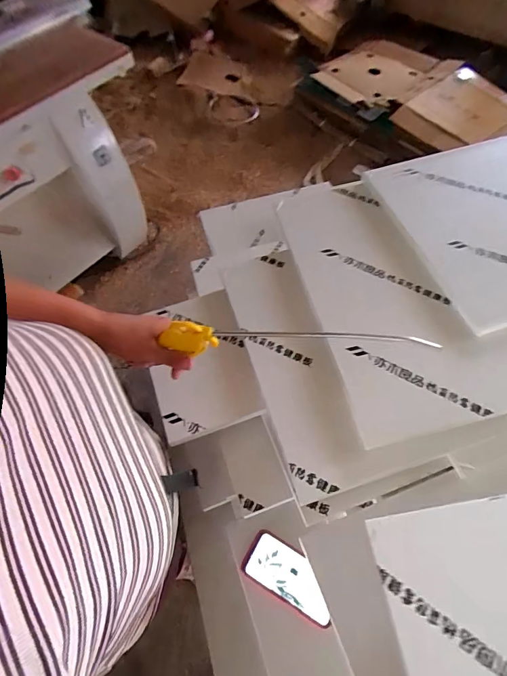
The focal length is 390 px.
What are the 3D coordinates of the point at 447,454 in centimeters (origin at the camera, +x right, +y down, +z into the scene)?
(27.8, 16.7, 56.5)

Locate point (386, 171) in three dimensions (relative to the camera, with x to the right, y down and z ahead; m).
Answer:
(0.272, -0.340, 0.806)

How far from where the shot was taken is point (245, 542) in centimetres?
69.4

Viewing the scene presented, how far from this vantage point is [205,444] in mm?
755

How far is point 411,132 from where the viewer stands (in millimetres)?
2027

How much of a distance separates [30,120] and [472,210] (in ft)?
4.57

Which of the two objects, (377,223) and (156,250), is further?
(156,250)

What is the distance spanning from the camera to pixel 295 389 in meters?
0.63

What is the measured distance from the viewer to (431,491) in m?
0.57

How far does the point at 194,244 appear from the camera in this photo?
6.610ft

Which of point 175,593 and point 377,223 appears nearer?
point 377,223

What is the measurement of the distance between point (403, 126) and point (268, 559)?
2110 millimetres

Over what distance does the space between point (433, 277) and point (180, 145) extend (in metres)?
2.23

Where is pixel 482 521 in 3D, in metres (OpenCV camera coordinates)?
(0.280, 0.224, 0.482)

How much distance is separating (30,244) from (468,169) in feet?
4.82

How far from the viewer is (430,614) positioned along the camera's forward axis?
42.2 cm

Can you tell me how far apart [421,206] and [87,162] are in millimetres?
1213

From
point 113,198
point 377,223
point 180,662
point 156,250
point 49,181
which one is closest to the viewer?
point 377,223

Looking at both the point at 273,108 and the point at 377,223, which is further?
the point at 273,108

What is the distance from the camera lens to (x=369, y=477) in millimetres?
551

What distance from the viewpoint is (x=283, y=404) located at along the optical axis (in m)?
0.63

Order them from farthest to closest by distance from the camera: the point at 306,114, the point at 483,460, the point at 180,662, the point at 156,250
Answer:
the point at 306,114 > the point at 156,250 > the point at 180,662 > the point at 483,460

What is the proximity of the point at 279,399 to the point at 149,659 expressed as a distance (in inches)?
39.50
